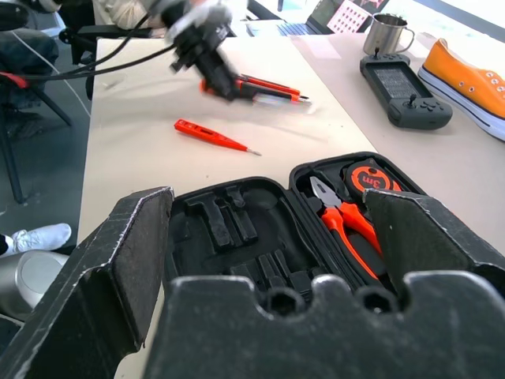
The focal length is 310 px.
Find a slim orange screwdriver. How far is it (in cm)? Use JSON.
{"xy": [185, 126], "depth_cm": 41.2}
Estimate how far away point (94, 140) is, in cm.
40.0
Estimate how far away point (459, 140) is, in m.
0.476
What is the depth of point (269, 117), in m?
0.468
